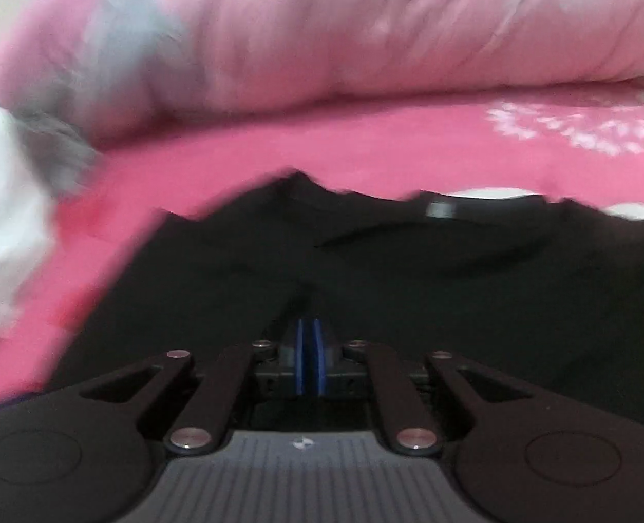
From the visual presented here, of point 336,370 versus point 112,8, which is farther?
point 112,8

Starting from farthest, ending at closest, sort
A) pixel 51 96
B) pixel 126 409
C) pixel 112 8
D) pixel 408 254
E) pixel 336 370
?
1. pixel 51 96
2. pixel 112 8
3. pixel 408 254
4. pixel 336 370
5. pixel 126 409

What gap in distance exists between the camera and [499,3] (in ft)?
0.756

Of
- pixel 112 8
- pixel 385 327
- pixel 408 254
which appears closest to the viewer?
pixel 385 327

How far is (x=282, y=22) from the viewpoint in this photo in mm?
278

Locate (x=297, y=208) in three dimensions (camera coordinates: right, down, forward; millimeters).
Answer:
(-17, -37, 263)

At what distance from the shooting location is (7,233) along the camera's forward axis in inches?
10.89

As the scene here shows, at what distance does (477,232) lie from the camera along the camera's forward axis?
221 mm

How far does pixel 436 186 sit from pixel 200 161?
0.840 feet

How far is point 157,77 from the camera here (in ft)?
1.084

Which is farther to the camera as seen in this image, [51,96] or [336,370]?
[51,96]

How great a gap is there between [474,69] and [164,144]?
1.175 feet

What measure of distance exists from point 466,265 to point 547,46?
0.680 ft

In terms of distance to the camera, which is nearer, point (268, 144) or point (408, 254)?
point (408, 254)

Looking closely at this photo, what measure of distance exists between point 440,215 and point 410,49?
14.6cm

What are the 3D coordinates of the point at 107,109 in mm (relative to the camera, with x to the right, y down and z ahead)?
(-249, -175, 371)

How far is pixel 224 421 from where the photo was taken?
0.207 feet

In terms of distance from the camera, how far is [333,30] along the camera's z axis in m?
0.271

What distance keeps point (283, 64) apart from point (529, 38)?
214mm

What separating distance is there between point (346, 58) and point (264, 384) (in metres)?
0.282

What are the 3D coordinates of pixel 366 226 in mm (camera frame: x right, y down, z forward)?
(28, -22, 239)

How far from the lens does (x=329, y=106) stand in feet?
1.197

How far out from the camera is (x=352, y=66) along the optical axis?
11.47 inches
